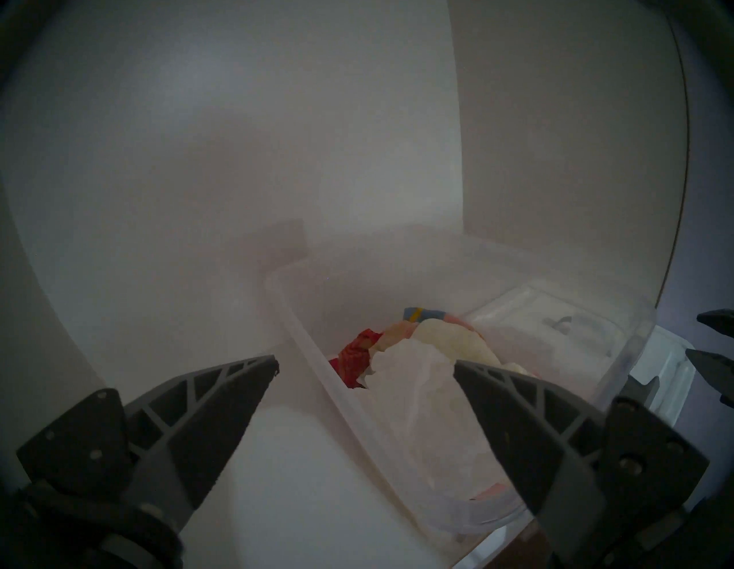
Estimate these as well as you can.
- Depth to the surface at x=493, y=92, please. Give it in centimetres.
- That's 57.6 cm.
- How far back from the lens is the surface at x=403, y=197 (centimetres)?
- I'd say 68.3 cm.
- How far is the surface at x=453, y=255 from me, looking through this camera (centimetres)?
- Approximately 83.9 cm.
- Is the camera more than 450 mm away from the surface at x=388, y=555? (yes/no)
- No
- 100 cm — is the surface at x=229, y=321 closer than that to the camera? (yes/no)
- Yes
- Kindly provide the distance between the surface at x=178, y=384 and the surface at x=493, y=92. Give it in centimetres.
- Looks like 76.8 cm.
